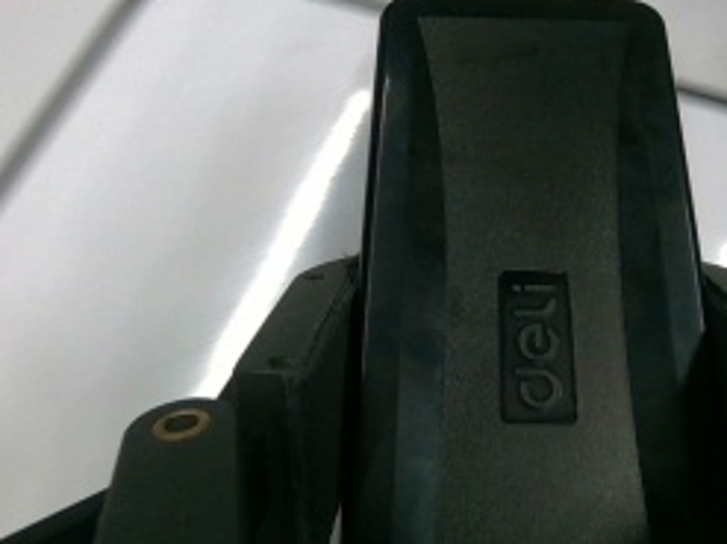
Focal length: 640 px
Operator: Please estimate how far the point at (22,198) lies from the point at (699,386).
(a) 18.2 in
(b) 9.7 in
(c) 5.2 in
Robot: (c)
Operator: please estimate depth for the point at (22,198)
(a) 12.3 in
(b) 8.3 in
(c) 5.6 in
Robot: (c)
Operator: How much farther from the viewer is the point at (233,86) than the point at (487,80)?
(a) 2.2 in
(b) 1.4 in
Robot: (a)
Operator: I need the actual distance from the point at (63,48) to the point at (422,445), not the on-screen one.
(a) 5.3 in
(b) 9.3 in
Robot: (a)
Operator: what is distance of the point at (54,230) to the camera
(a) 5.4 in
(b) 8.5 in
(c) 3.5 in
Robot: (a)
